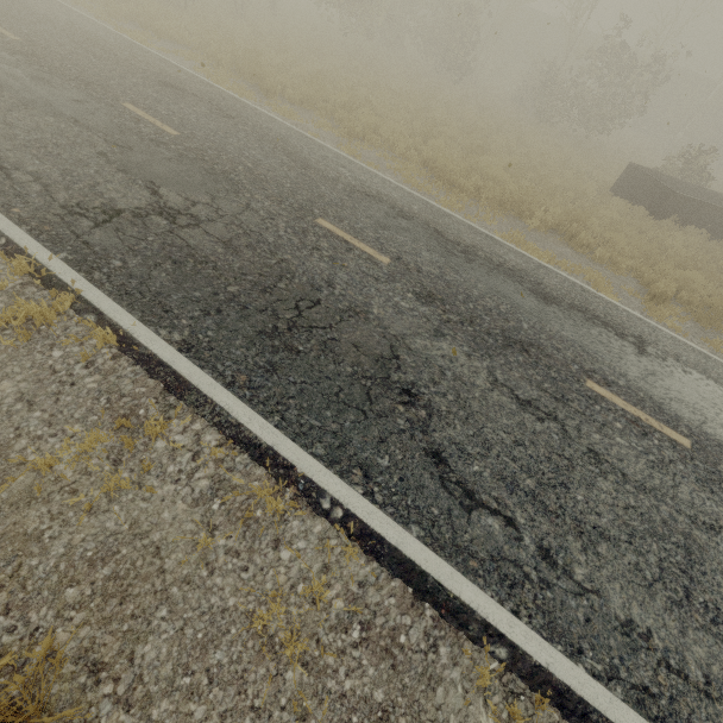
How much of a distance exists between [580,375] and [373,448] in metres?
3.61

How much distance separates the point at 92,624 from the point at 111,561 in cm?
38

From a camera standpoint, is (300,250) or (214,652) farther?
(300,250)

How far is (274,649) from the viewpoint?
2727mm

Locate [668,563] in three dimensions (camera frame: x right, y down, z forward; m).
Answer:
(3.08, 2.01, 3.84)

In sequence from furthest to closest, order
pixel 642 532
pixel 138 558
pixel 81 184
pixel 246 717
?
pixel 81 184 → pixel 642 532 → pixel 138 558 → pixel 246 717

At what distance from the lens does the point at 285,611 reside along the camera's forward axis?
2894 millimetres

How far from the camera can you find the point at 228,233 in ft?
18.3

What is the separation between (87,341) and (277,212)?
3628 millimetres

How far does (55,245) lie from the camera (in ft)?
14.9

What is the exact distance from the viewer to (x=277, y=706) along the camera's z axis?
2538mm

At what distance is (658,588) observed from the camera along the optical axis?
364 centimetres

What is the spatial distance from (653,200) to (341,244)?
45.5 ft

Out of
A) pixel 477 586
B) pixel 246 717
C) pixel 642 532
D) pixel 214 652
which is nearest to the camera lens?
pixel 246 717

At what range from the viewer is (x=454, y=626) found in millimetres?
3099

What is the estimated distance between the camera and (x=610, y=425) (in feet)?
16.4

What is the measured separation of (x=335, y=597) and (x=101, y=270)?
4.35 meters

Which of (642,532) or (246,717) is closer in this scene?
(246,717)

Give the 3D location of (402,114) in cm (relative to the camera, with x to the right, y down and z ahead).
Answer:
(150, -897, 1362)

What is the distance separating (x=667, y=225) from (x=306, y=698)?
56.0 feet

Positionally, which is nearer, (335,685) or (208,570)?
(335,685)

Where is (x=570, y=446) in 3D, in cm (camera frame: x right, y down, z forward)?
(248, 100, 453)

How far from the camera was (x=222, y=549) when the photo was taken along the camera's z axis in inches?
120
